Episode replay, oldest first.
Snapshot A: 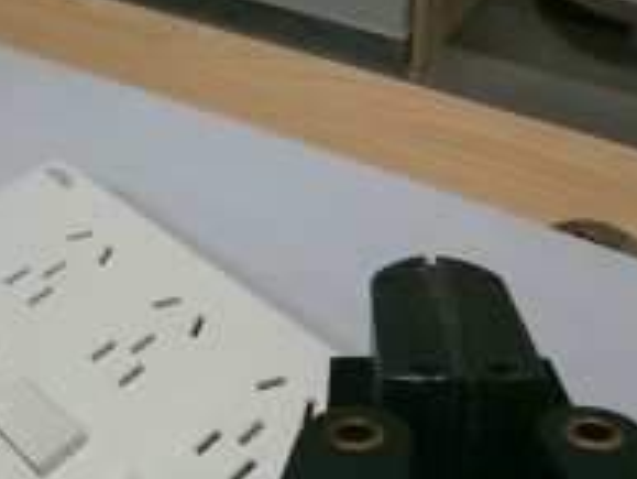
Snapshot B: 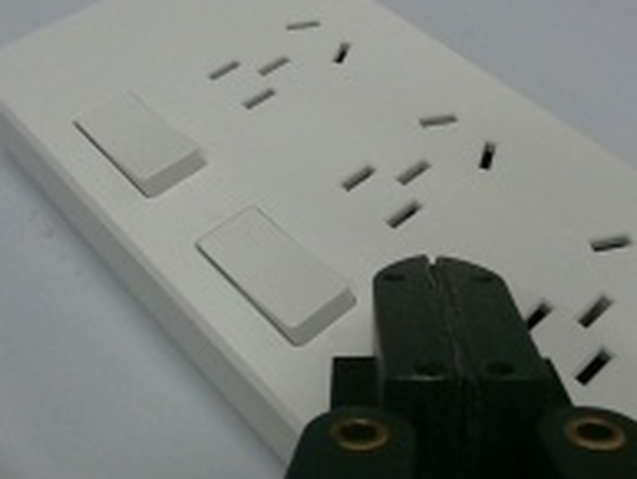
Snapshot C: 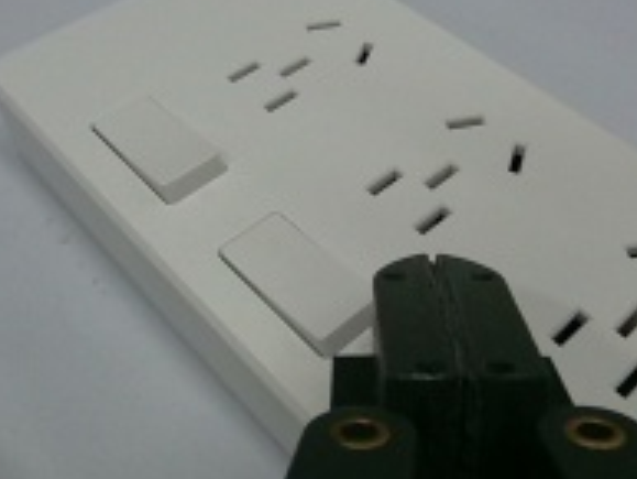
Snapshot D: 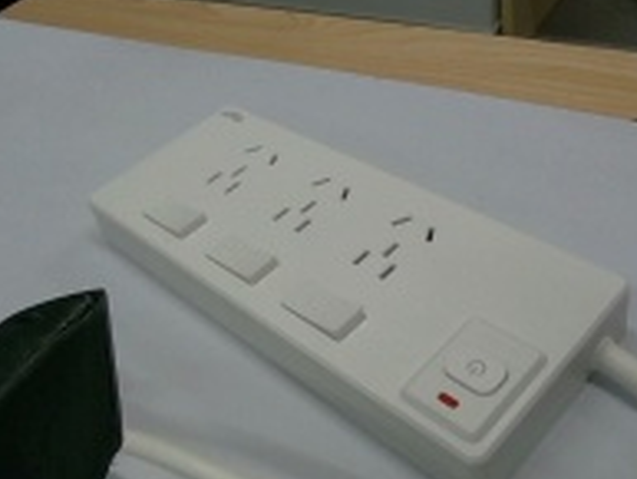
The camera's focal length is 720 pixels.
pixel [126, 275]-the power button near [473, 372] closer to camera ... power button near [473, 372]
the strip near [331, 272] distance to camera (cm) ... 25.7
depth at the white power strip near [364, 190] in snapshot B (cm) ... 13.8
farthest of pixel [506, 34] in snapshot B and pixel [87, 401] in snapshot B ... pixel [506, 34] in snapshot B
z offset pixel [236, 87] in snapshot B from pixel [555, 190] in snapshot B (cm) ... 2.2
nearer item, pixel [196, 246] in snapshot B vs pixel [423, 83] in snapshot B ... pixel [196, 246] in snapshot B
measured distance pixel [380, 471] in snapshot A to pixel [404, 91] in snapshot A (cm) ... 33.4
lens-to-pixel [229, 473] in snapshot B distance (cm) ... 13.1
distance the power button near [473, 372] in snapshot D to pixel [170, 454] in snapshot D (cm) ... 9.4
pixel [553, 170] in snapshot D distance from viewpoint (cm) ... 31.2
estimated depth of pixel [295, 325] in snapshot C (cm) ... 11.7
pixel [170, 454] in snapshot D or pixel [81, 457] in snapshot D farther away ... pixel [170, 454] in snapshot D
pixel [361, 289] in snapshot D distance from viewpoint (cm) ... 24.7
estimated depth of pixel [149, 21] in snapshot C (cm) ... 17.2
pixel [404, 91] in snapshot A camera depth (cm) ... 38.1
